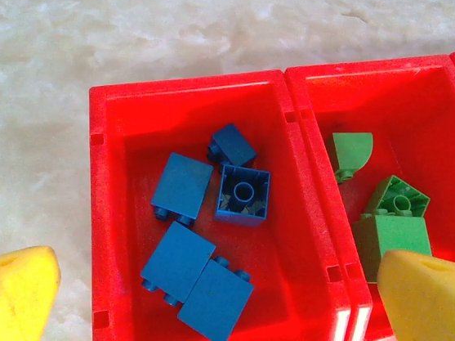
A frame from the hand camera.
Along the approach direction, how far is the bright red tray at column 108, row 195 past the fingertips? Approximately 6.8 cm.
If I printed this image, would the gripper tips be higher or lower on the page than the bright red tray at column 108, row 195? Lower.
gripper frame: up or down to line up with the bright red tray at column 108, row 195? Down.
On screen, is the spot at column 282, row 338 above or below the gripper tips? Below.
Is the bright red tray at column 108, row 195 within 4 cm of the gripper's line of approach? No
